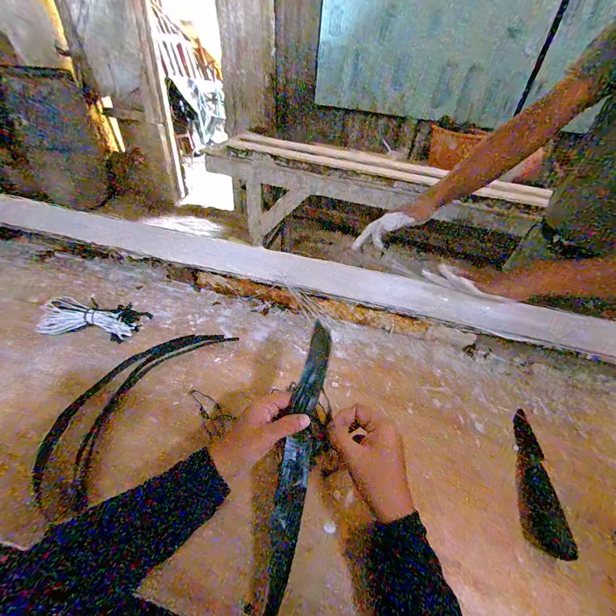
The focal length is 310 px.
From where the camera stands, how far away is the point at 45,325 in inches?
18.50

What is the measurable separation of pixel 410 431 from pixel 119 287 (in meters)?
0.580

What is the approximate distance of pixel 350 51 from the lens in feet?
6.253

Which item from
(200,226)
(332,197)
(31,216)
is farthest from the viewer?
(200,226)

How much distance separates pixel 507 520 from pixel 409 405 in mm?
174

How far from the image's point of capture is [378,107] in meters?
2.065

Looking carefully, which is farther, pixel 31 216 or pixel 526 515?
pixel 31 216

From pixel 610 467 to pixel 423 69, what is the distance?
7.313 feet

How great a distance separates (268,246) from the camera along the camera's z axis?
1.593 meters

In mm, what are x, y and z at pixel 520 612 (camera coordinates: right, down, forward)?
(215, 308, 313)

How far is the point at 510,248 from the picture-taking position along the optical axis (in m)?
0.592

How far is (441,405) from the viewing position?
49.0 cm

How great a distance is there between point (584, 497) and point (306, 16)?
247.4 cm

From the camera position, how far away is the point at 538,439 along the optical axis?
459 millimetres

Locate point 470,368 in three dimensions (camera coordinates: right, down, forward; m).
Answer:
(0.294, 0.109, 0.561)

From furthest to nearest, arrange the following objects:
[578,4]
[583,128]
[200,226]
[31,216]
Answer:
1. [200,226]
2. [578,4]
3. [31,216]
4. [583,128]

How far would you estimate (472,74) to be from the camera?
1.822 meters

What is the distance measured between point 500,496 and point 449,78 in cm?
227.4

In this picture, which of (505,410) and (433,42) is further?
(433,42)

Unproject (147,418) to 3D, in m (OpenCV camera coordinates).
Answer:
(-0.217, 0.150, 0.419)

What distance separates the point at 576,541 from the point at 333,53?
2434mm

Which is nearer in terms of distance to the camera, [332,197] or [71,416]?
[71,416]

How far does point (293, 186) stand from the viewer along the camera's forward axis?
56.87 inches
